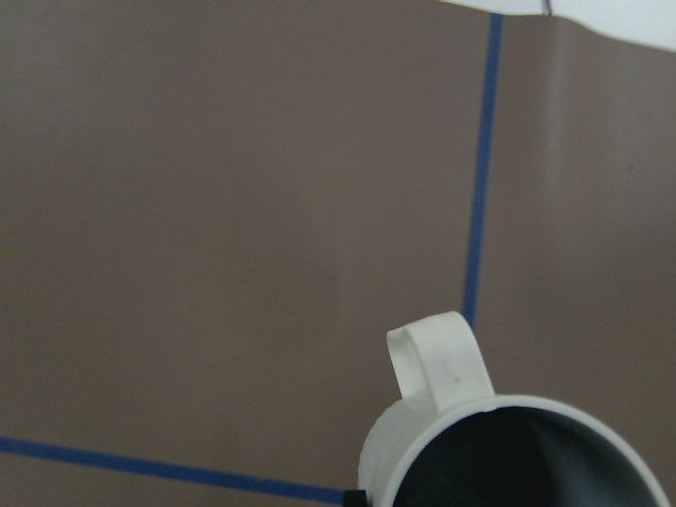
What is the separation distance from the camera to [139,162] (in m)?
0.35

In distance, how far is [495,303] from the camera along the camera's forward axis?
14.81 inches

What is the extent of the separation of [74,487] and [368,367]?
207mm

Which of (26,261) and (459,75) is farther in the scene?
(459,75)

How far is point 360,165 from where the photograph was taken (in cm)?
37.8

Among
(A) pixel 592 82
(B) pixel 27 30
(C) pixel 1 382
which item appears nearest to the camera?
(C) pixel 1 382

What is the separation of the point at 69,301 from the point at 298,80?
0.23 meters

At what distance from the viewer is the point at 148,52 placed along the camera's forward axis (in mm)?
366

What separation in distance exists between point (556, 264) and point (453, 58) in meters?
0.19

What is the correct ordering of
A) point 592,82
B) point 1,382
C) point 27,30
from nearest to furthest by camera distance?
point 1,382 → point 27,30 → point 592,82

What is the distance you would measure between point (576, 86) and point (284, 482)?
0.39 metres

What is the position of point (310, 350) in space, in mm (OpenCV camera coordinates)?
(-20, 67, 350)

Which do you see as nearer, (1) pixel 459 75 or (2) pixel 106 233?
(2) pixel 106 233

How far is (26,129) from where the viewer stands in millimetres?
344

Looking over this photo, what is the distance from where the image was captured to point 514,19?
0.42m

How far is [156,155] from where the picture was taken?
35.5 centimetres

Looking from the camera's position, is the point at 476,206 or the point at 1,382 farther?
the point at 476,206

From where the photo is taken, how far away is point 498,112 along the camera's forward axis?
403 mm

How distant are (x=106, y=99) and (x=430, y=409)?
32.2 cm

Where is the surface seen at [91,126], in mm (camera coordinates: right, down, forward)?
(-177, -93, 351)

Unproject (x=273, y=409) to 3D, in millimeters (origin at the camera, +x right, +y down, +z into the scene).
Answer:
(-45, 106, 340)

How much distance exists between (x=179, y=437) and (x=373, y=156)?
24.5 cm

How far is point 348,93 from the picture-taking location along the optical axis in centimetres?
38.6
